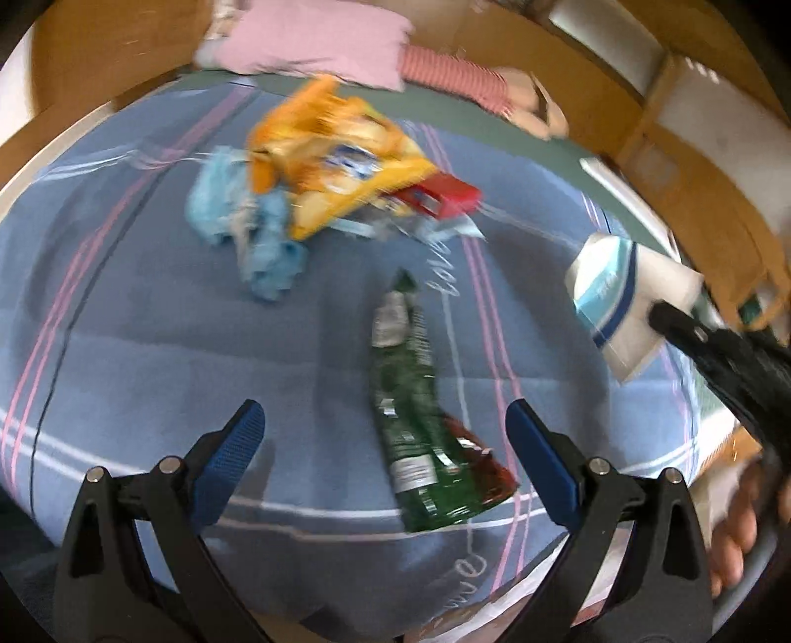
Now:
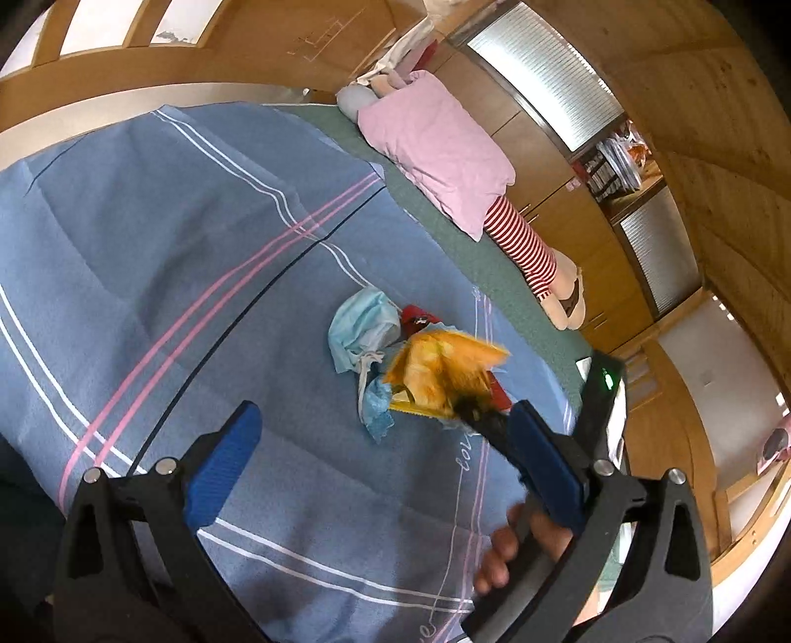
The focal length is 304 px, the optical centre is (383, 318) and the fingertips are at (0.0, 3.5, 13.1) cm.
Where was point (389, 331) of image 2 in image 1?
[254, 172]
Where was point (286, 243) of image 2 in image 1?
[145, 179]
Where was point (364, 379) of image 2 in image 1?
[242, 236]
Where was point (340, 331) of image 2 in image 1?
[197, 206]
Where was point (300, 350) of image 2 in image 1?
[166, 249]
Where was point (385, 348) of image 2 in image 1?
[263, 196]
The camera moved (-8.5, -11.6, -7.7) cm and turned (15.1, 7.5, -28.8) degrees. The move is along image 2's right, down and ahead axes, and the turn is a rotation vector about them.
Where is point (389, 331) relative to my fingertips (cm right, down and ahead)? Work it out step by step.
In image 1: (254, 172)
Lens distortion: too large to triangulate
Depth by eye ≈ 28.6 cm
Right of the camera = (x - centre x) · depth / focal length = (389 - 383) · 28.6 / 304 = 0.6 cm
Down from the camera = (y - centre y) · depth / focal length = (331 - 318) · 28.6 / 304 = 1.2 cm
Offset = (right, down, depth) - fingertips = (0.6, 1.2, 28.6) - (0.0, 3.5, 13.1) = (0.6, -2.3, 15.5) cm
Between the fingers? no
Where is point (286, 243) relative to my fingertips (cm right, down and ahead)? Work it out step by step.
In image 1: (145, 179)
Lens distortion: too large to triangulate
Depth by eye ≈ 31.4 cm
Right of the camera ≈ -10.6 cm
Down from the camera ≈ -8.2 cm
Offset = (right, down, depth) - fingertips = (-10.6, -8.2, 31.4) - (0.0, 3.5, 13.1) = (-10.6, -11.7, 18.3) cm
Between the fingers? no
